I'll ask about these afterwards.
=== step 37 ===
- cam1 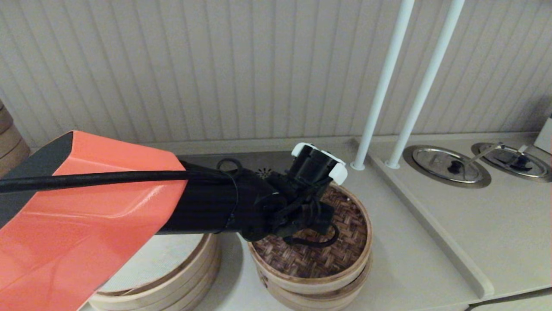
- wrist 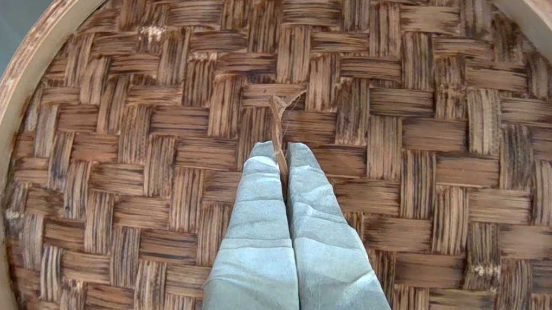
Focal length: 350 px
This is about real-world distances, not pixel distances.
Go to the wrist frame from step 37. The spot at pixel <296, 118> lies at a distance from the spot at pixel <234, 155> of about 3 cm.
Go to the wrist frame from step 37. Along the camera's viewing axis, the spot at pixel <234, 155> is 16 cm out.
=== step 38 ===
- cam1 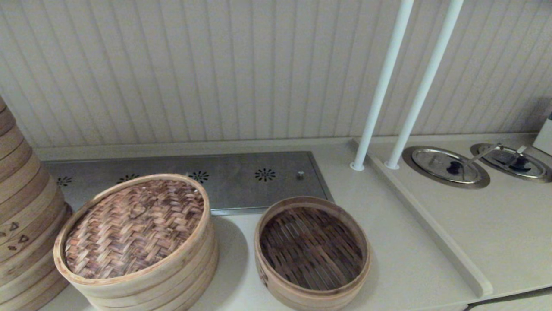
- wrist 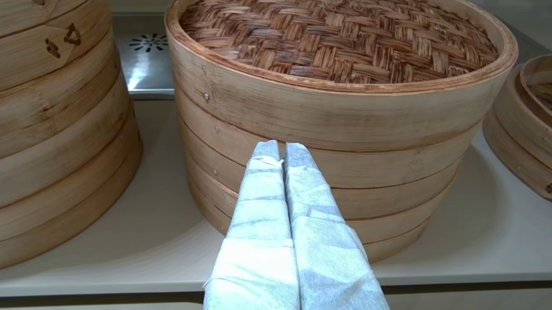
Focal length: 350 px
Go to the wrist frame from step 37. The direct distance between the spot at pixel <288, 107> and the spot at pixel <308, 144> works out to 2 cm.
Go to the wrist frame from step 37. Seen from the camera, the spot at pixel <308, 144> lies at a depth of 15 cm.
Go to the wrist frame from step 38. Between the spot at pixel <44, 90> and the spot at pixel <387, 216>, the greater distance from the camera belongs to the spot at pixel <387, 216>.
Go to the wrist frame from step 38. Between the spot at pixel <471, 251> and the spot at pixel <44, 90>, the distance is 38 cm.
